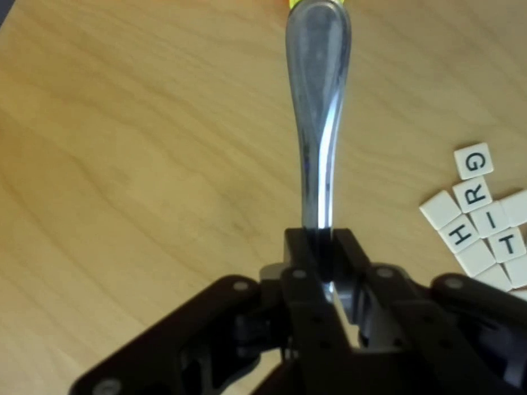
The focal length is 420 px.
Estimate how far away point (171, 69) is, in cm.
26.2
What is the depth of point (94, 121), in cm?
26.9
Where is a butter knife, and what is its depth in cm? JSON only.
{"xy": [318, 104], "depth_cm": 15.7}
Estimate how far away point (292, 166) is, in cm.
26.4
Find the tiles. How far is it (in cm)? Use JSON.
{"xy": [506, 247], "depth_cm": 25.9}
